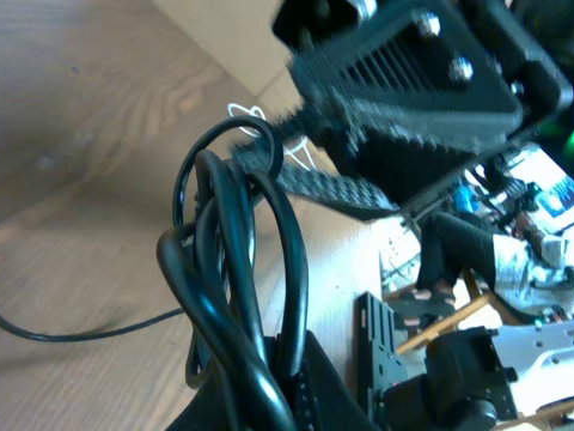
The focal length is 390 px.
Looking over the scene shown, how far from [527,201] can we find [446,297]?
774mm

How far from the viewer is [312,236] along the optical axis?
2.129ft

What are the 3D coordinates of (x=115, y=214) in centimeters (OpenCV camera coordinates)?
(-17.2, -0.1, 38.5)

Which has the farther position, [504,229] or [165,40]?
[504,229]

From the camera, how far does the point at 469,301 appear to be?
6.480ft

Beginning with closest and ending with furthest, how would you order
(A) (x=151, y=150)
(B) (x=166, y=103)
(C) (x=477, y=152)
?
(C) (x=477, y=152) → (A) (x=151, y=150) → (B) (x=166, y=103)

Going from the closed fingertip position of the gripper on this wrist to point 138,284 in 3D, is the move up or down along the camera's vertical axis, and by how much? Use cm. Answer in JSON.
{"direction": "down", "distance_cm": 3.0}

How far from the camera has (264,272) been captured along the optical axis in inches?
19.63

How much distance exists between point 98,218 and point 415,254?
2.919 metres

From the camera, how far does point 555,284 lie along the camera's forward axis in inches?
63.37

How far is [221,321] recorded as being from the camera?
0.065 m

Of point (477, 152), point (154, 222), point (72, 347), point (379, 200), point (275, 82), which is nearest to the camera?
point (477, 152)

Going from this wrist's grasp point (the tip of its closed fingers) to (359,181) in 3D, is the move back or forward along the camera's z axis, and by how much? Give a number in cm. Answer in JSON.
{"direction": "forward", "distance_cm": 8.0}

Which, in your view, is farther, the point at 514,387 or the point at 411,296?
the point at 411,296

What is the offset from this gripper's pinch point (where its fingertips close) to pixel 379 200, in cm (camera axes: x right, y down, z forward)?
(4.4, -4.0, 7.7)

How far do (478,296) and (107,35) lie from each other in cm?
190.4

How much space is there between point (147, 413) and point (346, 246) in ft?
1.592

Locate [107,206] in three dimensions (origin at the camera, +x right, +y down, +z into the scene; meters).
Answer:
(-0.180, -0.009, 0.384)

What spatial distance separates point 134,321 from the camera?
1.077 ft

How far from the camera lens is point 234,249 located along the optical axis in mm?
77

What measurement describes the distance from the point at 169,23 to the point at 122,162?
47.6 centimetres

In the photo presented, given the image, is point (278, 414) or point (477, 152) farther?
point (477, 152)

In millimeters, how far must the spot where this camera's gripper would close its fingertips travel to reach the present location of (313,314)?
434

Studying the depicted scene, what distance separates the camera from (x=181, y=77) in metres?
0.669

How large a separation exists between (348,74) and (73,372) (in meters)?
0.275

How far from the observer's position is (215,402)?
0.061m

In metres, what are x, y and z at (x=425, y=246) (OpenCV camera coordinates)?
(0.716, 0.158, 2.035)
